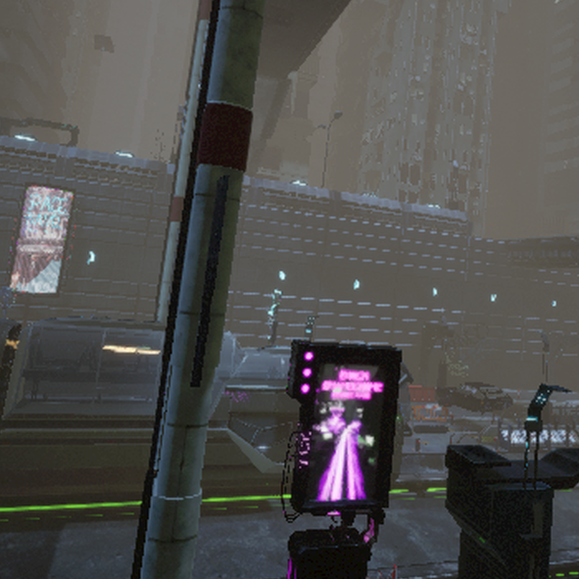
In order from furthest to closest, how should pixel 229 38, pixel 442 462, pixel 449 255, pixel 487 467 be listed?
pixel 449 255, pixel 442 462, pixel 487 467, pixel 229 38

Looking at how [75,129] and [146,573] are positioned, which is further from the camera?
[75,129]

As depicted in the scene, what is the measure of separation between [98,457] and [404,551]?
407 inches

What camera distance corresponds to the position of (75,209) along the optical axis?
34545 millimetres

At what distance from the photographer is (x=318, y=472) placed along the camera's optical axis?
11.1 m

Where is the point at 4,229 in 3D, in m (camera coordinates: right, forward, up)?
(-16.63, 33.58, 3.88)

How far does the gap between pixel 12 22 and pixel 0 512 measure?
42175mm

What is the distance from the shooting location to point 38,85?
173ft

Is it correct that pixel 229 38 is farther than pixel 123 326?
No

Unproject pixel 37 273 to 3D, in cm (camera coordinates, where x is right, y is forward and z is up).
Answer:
(-1501, 3449, 127)

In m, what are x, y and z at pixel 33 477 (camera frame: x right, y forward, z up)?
(-8.68, 20.80, -6.30)

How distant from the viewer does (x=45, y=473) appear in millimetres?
20941

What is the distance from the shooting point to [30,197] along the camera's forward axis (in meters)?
33.8

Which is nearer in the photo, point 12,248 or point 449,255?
point 12,248

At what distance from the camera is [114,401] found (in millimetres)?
21198

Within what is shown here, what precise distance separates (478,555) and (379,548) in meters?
6.61

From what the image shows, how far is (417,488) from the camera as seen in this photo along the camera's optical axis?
22774 mm

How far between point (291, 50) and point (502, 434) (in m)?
23.6

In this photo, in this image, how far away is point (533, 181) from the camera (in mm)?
70522

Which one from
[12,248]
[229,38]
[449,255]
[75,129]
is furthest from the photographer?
[449,255]

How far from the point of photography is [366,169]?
208 ft

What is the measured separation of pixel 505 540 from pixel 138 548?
7159 millimetres

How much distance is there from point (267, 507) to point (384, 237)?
23.4m
